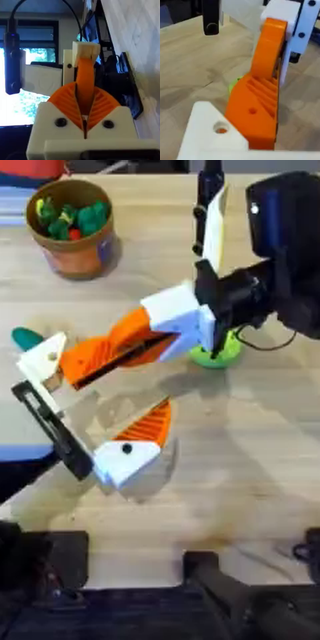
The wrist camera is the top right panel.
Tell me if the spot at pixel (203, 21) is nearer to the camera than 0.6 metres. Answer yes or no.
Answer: Yes
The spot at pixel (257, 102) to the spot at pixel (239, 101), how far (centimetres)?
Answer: About 1.2 centimetres
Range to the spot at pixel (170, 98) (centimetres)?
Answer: About 41.0 centimetres
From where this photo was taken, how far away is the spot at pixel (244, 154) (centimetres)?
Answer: About 11.5 centimetres
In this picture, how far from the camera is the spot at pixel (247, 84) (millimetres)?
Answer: About 153 millimetres
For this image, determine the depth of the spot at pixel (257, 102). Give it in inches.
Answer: About 5.1 inches
